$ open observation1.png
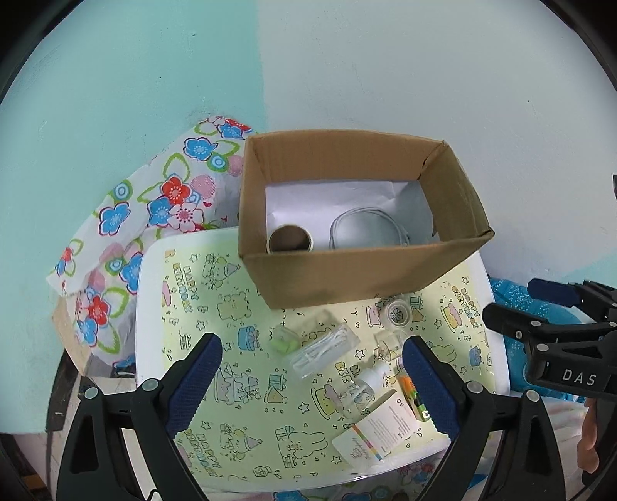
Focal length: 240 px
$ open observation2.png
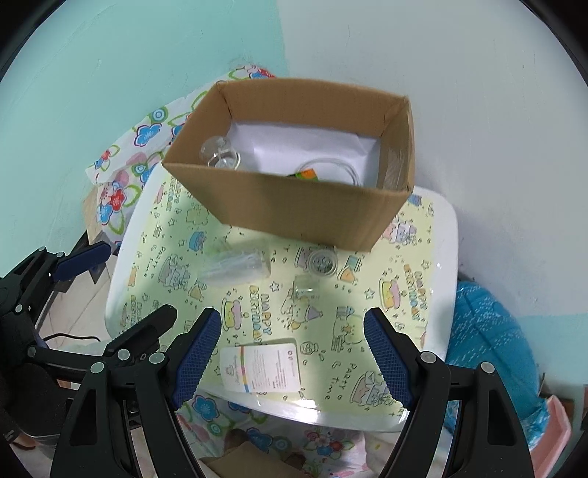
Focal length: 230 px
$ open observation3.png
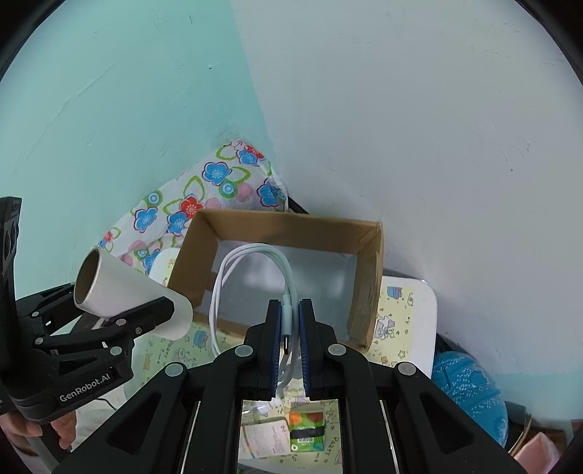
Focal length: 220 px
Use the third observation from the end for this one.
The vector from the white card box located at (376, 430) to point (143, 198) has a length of 56.6 cm.
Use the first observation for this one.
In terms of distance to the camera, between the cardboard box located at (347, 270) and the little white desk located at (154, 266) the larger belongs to the little white desk.
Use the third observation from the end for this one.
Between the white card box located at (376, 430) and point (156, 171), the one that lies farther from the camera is point (156, 171).
